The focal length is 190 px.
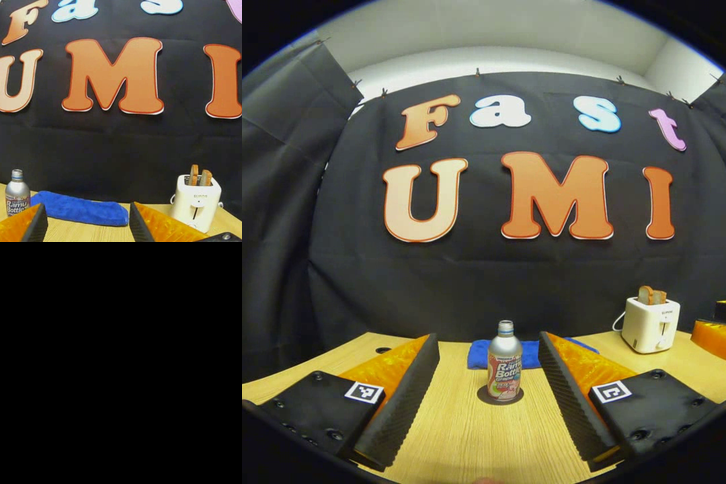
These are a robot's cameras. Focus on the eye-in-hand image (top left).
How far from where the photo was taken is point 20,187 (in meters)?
0.331

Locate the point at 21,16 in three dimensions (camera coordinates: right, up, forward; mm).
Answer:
(-535, 704, 786)

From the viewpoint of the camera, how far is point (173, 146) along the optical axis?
1.897 feet

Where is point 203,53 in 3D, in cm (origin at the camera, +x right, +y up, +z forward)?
(30.1, 26.5, 56.2)

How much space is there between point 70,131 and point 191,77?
1.542ft

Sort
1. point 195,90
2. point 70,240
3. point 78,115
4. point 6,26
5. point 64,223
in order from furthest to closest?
1. point 6,26
2. point 78,115
3. point 195,90
4. point 64,223
5. point 70,240

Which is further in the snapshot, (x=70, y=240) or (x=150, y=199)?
(x=150, y=199)

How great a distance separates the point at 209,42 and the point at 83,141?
62.1 cm

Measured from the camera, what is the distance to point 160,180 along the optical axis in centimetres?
58.7

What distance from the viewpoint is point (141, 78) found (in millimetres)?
602

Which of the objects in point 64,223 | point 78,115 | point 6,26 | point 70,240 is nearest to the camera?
point 70,240

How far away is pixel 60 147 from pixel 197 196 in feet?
1.608

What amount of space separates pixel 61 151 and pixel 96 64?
1.256ft

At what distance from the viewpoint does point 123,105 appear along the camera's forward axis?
60.6cm

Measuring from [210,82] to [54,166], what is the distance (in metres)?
0.650

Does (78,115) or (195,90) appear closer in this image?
(195,90)

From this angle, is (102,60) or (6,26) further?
(6,26)

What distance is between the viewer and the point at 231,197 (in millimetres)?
524

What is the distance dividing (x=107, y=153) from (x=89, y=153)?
0.065 meters

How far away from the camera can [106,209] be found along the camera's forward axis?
20.64 inches

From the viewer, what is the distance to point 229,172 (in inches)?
20.99

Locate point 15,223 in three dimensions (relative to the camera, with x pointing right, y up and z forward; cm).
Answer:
(-6.7, -7.9, 9.0)

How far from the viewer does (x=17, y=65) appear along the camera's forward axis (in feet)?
2.309
